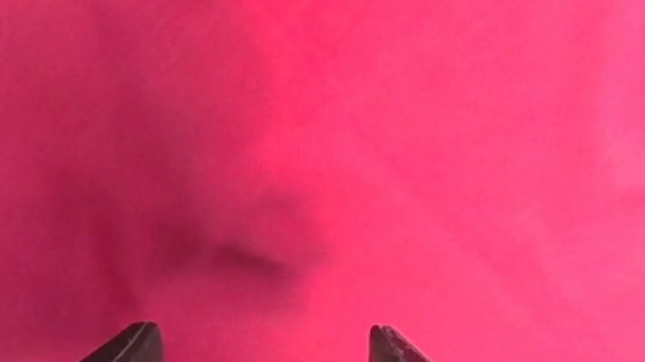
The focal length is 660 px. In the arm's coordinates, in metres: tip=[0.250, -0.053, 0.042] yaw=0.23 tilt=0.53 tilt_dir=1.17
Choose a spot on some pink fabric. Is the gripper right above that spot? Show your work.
Pink fabric: pixel (263, 87)
Spot straight below the gripper: (232, 280)
Gap right in the picture ≈ 0.008 m
Gap up in the picture ≈ 0.051 m
Picture right, in the arm's axes = (cos(yaw), sin(yaw)) = (cos(0.23), sin(0.23)) = (0.974, 0.228)
Picture up, in the arm's axes = (-sin(yaw), cos(yaw)) = (-0.228, 0.974)
Move = gap right × picture right + gap up × picture up = 0.008 × (0.974, 0.228) + 0.051 × (-0.228, 0.974) = (-0.004, 0.051) m
New position = tip + move = (0.250, -0.053) + (-0.004, 0.051) = (0.246, -0.002) m
Distance to move = √((-0.004)² + 0.051²) = 0.051 m
Lined up (within 0.02 m)? 0.051 ≥ 0.02, so no
